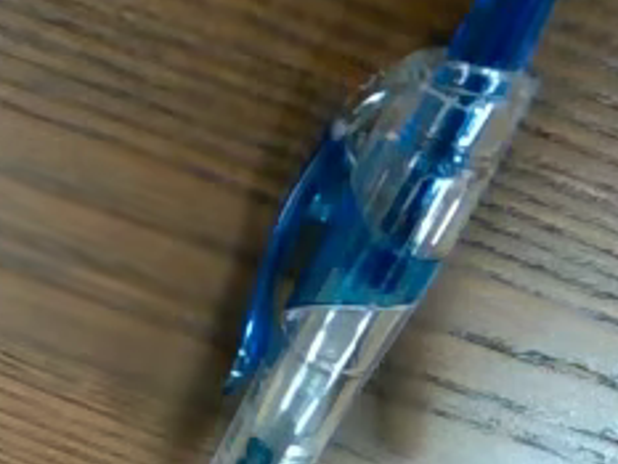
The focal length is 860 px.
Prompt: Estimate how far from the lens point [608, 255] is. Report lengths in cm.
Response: roughly 9.3 centimetres

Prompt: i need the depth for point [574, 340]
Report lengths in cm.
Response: roughly 9.8 centimetres

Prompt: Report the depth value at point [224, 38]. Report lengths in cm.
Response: roughly 8.5 centimetres

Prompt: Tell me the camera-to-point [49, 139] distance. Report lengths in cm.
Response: roughly 9.0 centimetres

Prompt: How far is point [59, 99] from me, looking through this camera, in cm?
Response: roughly 8.8 centimetres

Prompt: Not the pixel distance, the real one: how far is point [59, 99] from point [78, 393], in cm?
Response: roughly 3.9 centimetres

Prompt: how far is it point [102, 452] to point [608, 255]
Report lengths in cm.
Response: roughly 6.6 centimetres

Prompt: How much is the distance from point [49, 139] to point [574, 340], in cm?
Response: roughly 6.1 centimetres

